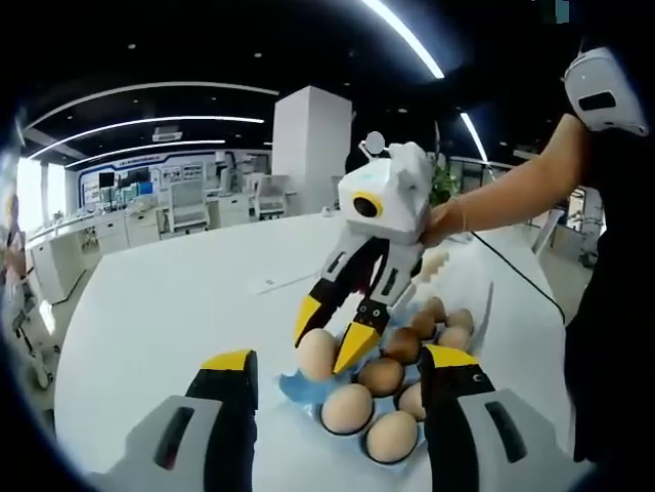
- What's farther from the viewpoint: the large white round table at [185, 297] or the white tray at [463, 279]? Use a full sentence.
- Out of the large white round table at [185, 297] and the white tray at [463, 279], the one further from the camera is the white tray.
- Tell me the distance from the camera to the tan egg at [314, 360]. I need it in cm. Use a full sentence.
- The photo places the tan egg at [314, 360] at a depth of 16.2 cm.
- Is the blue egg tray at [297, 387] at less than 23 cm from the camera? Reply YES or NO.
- YES
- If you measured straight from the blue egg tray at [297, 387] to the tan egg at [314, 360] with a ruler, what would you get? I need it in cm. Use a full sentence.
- The distance separating the blue egg tray at [297, 387] and the tan egg at [314, 360] is roughly 5.2 cm.
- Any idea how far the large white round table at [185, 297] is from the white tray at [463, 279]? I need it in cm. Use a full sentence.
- The distance separating the large white round table at [185, 297] and the white tray at [463, 279] is roughly 60.1 cm.
